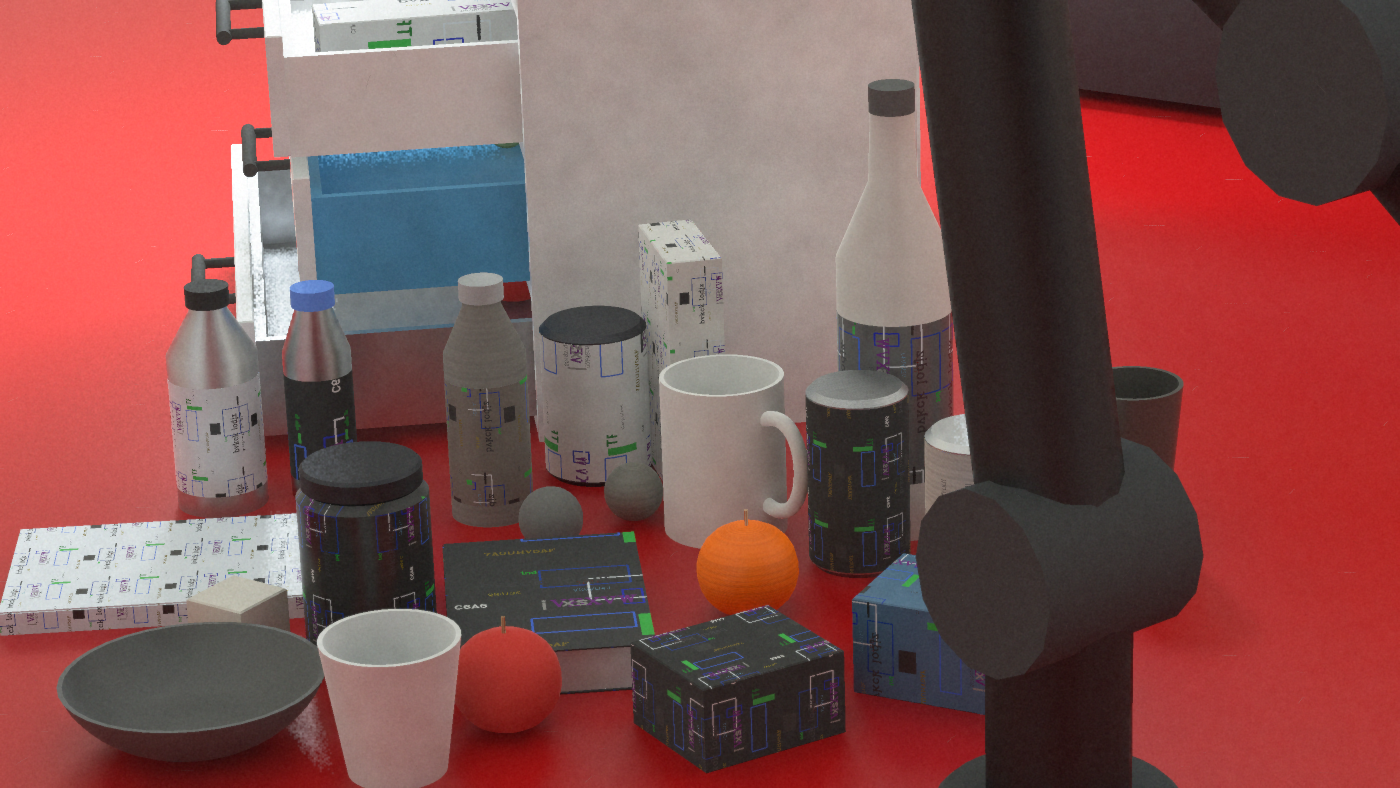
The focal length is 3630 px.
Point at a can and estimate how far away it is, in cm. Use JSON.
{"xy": [858, 472], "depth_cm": 231.0}
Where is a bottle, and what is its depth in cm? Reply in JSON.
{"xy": [216, 408], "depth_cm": 244.7}
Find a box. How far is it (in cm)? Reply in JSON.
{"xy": [738, 688], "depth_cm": 207.0}
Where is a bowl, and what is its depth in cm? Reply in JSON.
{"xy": [192, 689], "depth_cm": 219.0}
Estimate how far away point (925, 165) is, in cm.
321.7
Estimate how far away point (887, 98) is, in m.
2.32
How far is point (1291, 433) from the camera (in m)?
2.56
